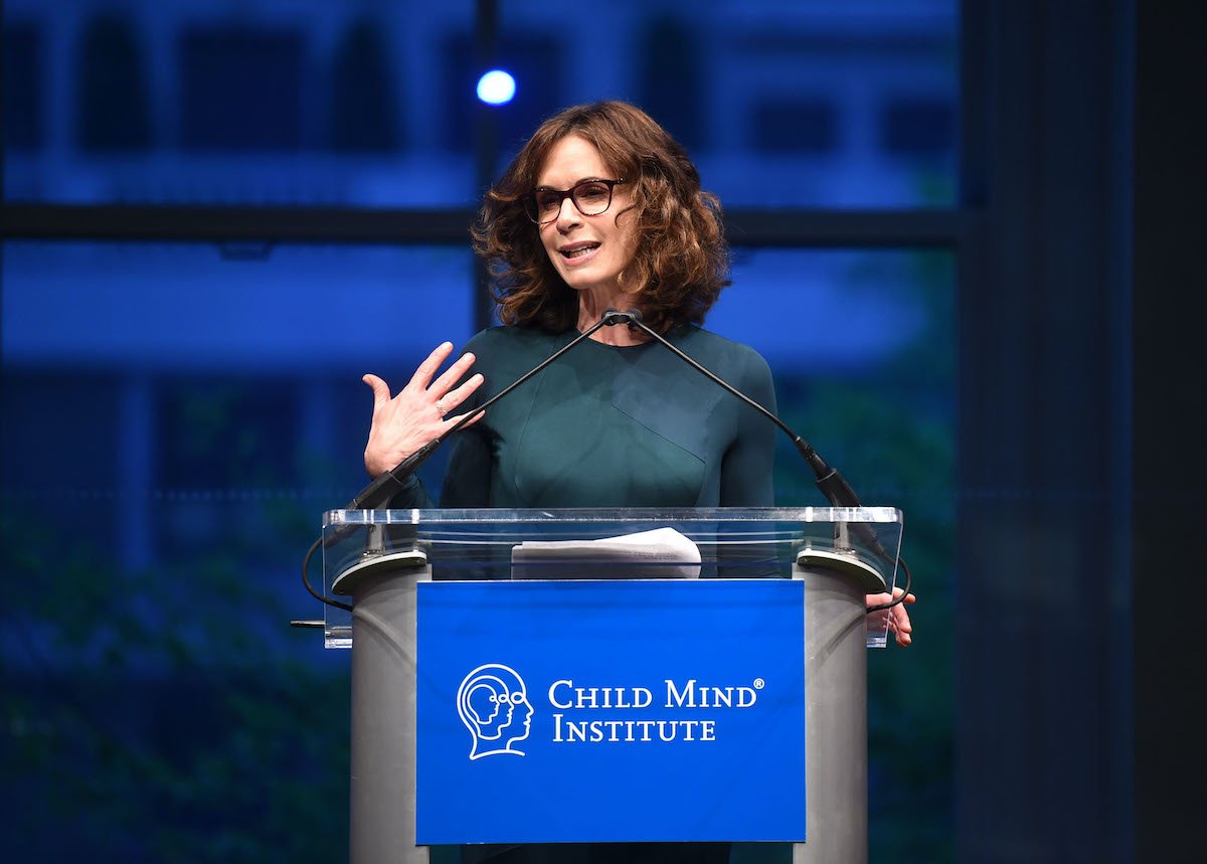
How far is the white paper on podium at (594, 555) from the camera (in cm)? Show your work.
Edge pixels: (510, 556), (700, 554)
Actual size ≈ 22.2 cm
Size in pixels = √((700 − 510)² + (556 − 554)²) = 190 px
Focal length ≈ 7720 px
Depth = focal length × actual size / size in pixels = 7720 × 22.2 / 190 = 902.0 cm
